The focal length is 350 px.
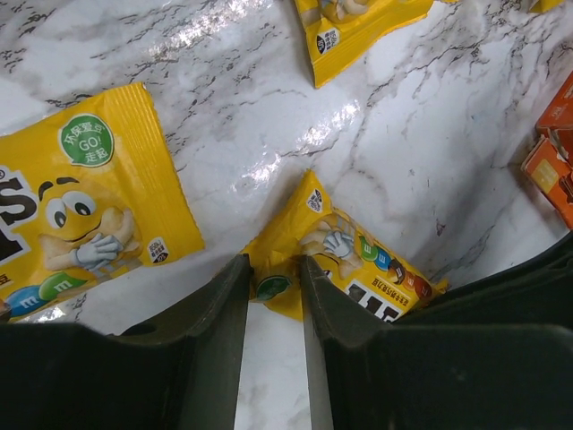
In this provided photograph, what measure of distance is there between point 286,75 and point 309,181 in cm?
4.4

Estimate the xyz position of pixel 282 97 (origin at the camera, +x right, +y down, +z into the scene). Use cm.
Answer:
(-0.3, -5.1, 14.5)

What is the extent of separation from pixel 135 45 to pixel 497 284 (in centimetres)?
18.1

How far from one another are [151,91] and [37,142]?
0.041 meters

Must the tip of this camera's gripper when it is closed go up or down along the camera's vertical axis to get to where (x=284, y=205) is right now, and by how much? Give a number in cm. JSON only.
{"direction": "up", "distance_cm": 2.5}

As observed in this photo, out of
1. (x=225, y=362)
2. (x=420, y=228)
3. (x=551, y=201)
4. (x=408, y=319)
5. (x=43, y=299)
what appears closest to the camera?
(x=225, y=362)

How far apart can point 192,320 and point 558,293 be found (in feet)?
0.439

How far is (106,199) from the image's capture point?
114 millimetres

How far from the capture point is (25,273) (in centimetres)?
10.7

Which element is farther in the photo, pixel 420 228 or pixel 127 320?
pixel 420 228

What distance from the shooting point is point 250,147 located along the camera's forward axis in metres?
0.145

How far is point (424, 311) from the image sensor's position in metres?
0.165

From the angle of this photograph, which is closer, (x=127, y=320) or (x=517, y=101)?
(x=127, y=320)

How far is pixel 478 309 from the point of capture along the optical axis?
150mm

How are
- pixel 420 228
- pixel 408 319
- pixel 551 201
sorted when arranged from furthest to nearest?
pixel 551 201 → pixel 420 228 → pixel 408 319

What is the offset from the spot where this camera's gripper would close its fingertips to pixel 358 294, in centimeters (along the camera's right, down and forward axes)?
(3.7, 1.5, 0.7)

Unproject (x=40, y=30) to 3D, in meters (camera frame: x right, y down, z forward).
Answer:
(-0.077, -0.059, 0.108)

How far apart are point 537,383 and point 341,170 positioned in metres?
0.141

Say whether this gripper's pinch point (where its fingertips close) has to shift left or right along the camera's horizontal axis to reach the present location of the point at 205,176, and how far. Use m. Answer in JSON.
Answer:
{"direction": "left", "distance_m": 0.027}

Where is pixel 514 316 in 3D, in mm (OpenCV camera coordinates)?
(92, 40, 141)

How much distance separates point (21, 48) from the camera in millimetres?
107

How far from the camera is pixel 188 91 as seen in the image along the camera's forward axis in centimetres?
13.0

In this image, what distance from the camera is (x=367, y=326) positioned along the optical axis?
7.6 cm

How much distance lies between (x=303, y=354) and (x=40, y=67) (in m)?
0.166

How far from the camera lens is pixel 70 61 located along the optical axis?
0.370 ft

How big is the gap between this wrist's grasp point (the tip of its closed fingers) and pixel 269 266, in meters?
0.007

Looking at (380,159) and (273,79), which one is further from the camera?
(380,159)
